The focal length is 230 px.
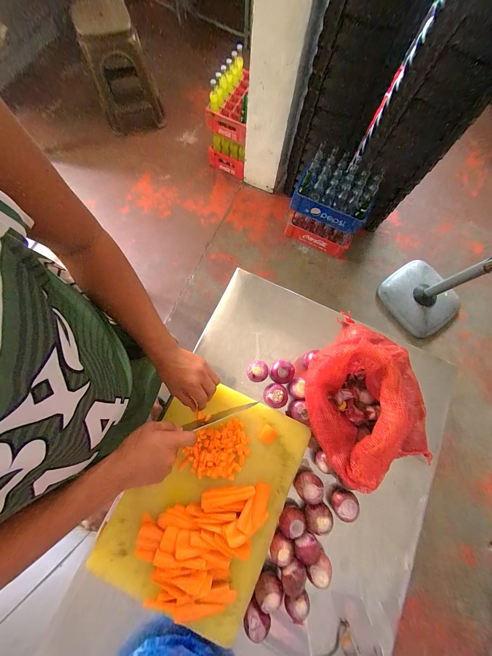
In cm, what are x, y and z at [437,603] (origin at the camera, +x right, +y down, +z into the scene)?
(90.7, 131.0, 111.4)

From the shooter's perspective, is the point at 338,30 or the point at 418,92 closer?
the point at 338,30

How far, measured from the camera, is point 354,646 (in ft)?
1.420

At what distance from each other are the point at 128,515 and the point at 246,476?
23.4 cm

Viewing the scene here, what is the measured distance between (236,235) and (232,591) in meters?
1.548

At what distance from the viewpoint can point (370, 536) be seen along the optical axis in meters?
0.481

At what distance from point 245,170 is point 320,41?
29.75 inches

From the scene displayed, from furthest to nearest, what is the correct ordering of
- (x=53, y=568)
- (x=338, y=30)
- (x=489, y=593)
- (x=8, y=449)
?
(x=489, y=593), (x=53, y=568), (x=338, y=30), (x=8, y=449)

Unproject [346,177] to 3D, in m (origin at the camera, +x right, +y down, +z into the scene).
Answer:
(0.471, -0.708, 1.104)

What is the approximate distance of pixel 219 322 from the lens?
58.1 cm

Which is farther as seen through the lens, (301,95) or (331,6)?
(301,95)

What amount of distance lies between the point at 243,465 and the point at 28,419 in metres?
0.399

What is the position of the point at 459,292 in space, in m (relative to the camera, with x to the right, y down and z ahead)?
(1.388, -0.228, 1.522)

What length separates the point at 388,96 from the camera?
3.173 feet

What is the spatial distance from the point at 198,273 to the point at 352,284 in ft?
3.150

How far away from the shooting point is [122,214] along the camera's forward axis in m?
1.499

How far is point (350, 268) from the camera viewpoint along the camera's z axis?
1461 mm

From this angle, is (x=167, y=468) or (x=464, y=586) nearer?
(x=167, y=468)

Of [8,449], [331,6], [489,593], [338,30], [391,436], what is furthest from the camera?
[489,593]

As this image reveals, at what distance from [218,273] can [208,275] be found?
66 mm

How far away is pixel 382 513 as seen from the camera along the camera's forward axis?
48.8cm

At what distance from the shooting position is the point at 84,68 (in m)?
1.484

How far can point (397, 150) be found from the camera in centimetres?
107.6
